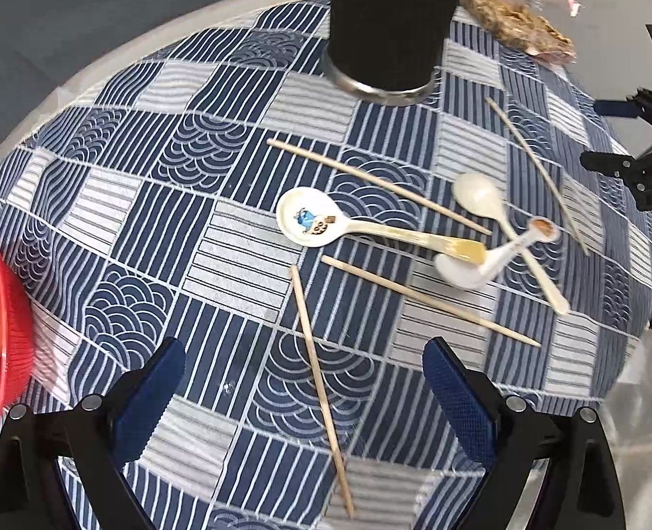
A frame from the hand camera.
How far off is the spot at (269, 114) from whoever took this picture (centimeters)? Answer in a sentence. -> Looking through the camera, the spot at (269, 114) is about 23.1 centimeters away.
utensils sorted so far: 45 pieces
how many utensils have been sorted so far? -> 45 pieces
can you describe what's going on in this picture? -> a round table with a blue and white patchwork-style cloth has light wooden chopsticks and pale spoons scattered across it. a dark cylinder with a silver rim stands at the back, and something red pokes in at the left edge. black gripper parts with blue pads reach in from the bottom corners, and more gripper parts show at the right.
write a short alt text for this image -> chopsticks and spoons scattered on a patterned tablecloth in front of a robot gripper.
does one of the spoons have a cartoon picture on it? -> yes, a blue character in its bowl
